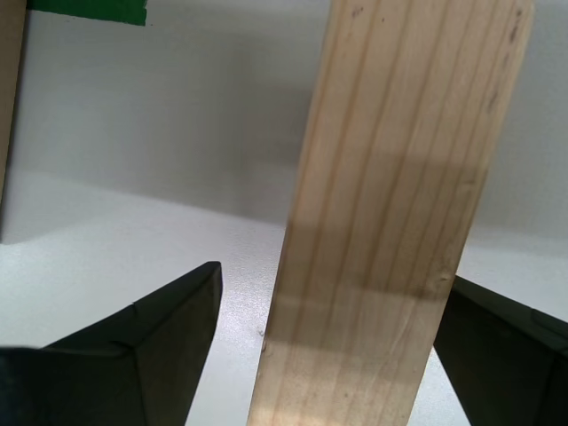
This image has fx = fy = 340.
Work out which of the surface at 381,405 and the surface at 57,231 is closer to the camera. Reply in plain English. The surface at 381,405, I think.
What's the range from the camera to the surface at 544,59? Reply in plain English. That's 11.7 cm.
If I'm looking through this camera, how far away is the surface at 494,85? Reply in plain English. 6.4 cm or so.
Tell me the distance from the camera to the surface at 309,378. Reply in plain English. Approximately 7.9 cm.
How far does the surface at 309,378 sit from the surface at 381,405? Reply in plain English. It's about 1.8 cm.
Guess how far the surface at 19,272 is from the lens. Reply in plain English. Depth: 15.7 cm.
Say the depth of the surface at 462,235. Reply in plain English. 7.0 cm.
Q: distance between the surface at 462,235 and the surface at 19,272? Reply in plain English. approx 18.2 cm
